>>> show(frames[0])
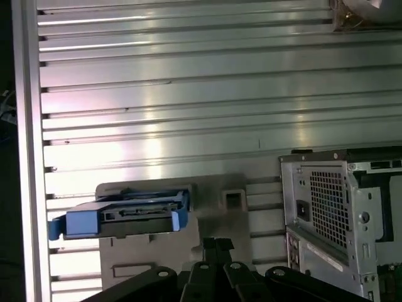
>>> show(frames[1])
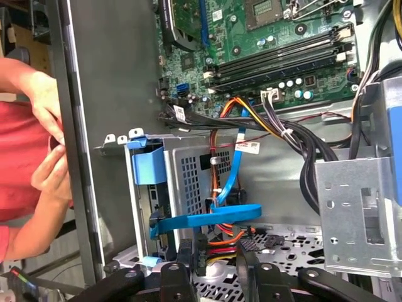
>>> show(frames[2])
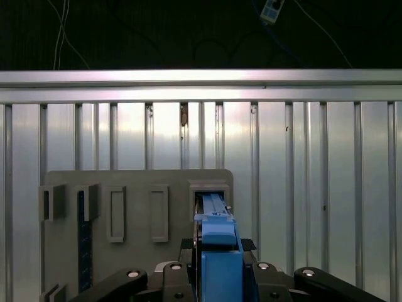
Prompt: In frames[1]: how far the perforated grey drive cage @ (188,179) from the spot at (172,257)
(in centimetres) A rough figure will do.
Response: roughly 7 cm

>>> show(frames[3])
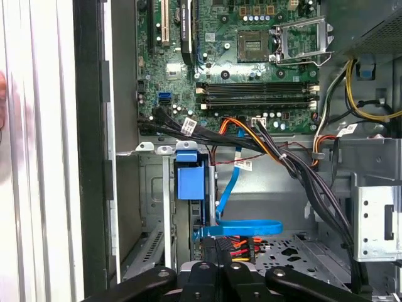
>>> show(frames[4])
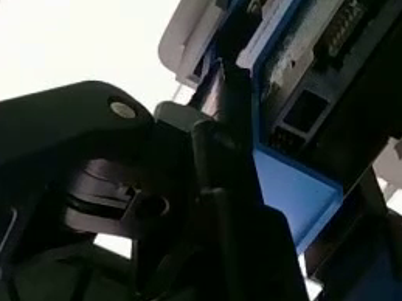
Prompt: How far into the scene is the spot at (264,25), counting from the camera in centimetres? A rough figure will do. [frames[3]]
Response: roughly 33 cm

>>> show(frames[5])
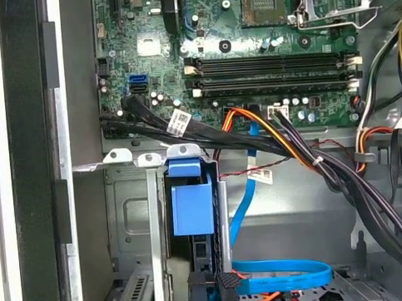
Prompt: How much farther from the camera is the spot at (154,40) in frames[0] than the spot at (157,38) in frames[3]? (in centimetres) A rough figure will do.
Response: 5 cm

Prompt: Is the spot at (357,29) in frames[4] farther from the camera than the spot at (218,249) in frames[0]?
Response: no

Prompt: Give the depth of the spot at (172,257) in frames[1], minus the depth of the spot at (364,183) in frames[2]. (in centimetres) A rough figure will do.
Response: -8 cm

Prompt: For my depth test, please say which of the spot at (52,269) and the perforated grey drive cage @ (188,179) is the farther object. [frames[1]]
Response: the spot at (52,269)

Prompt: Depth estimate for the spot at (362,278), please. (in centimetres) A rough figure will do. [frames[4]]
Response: roughly 12 cm

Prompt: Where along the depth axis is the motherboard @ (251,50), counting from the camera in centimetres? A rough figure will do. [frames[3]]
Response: roughly 33 cm

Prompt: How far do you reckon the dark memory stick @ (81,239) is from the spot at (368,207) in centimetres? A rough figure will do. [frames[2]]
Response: roughly 32 cm

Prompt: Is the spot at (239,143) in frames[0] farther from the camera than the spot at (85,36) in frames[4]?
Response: yes

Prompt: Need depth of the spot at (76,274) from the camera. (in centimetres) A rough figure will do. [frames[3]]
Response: roughly 37 cm

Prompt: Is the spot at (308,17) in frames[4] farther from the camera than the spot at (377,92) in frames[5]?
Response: no

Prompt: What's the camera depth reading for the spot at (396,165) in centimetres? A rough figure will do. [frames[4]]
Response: roughly 29 cm

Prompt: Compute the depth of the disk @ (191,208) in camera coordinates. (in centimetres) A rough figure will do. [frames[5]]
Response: roughly 17 cm

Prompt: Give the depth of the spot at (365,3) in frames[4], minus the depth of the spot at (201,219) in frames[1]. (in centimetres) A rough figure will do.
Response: -5 cm

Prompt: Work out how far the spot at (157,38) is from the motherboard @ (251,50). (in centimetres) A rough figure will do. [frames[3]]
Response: roughly 12 cm

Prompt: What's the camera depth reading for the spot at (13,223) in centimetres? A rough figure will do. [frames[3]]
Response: roughly 37 cm

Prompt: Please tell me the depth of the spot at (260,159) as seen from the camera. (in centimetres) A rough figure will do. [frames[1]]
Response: roughly 32 cm

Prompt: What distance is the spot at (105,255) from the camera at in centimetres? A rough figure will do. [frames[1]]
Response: roughly 24 cm

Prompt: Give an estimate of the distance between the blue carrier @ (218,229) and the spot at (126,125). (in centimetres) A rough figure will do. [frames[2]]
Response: roughly 19 cm

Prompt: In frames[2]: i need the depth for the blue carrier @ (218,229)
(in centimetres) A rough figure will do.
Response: roughly 13 cm

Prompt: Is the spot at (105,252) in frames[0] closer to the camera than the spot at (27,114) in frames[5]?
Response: no

